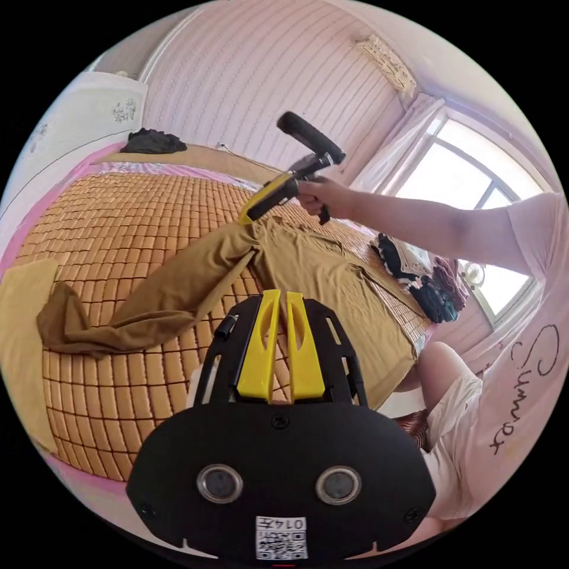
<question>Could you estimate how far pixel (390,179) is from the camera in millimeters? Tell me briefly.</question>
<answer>The scene depth at pixel (390,179) is 1700 millimetres.</answer>
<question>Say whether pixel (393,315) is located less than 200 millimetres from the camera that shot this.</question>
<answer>no</answer>
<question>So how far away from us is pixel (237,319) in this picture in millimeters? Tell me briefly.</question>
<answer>Pixel (237,319) has a depth from the camera of 91 millimetres.</answer>
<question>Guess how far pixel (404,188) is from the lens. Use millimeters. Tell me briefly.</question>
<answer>The camera sees pixel (404,188) at a depth of 1728 millimetres.</answer>
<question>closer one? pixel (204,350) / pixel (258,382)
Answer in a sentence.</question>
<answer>Pixel (204,350) and pixel (258,382) differ in depth, and the closer of them is pixel (258,382).</answer>
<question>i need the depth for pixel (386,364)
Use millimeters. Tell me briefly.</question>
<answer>Pixel (386,364) lies at roughly 354 millimetres from the camera.</answer>
